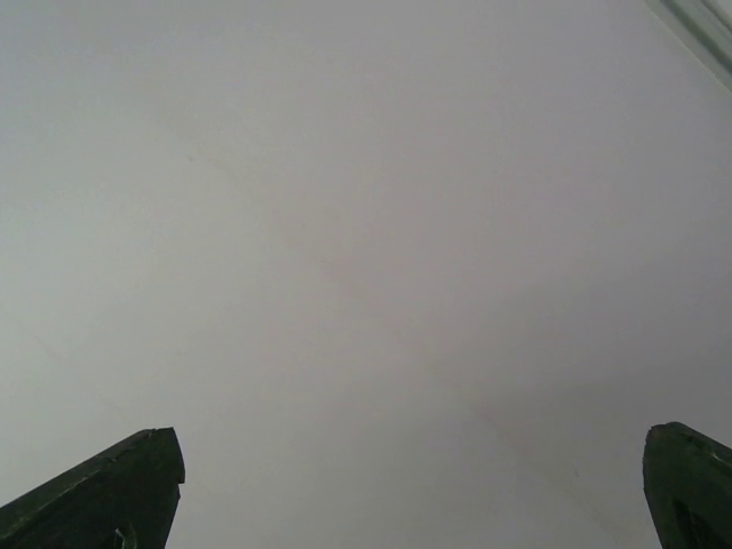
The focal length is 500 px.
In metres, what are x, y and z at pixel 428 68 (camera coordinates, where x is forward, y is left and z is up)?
(0.327, -0.042, 0.138)

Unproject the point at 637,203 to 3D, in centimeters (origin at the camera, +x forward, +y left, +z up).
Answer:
(35.7, -20.5, 5.4)

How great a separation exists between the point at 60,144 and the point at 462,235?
211mm

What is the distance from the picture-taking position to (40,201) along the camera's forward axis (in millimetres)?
225

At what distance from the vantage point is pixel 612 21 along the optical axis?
1.364ft

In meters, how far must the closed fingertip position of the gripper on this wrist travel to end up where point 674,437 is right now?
0.047

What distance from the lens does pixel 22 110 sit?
23.4 centimetres

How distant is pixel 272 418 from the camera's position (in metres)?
0.230

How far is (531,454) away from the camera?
0.885 feet

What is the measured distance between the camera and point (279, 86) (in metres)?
0.283

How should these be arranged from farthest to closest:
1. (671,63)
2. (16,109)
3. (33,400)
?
(671,63) → (16,109) → (33,400)

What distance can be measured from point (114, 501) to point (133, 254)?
17.2 centimetres

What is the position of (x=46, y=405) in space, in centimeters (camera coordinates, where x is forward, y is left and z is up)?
(20.4, 12.7, -5.2)

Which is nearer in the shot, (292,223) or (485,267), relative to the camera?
(292,223)

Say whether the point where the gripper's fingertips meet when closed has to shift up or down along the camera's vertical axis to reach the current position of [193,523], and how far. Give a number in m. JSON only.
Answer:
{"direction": "down", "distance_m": 0.069}

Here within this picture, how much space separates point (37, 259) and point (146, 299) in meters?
0.046

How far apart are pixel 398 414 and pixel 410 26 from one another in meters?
0.252

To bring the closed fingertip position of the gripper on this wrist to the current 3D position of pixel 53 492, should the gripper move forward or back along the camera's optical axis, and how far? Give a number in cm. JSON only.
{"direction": "back", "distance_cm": 2.5}

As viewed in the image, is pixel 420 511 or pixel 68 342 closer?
pixel 68 342

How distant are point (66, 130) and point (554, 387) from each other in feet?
0.945

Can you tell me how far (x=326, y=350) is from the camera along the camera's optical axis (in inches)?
9.75

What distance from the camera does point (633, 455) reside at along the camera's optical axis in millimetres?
291

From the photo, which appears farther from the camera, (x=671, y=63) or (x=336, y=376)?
(x=671, y=63)

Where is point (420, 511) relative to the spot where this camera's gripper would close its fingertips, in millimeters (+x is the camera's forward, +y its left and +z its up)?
(146, -18, -82)

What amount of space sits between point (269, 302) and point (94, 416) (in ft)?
0.282

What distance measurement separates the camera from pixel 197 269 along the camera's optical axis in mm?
239

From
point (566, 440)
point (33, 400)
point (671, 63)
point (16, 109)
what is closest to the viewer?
point (33, 400)
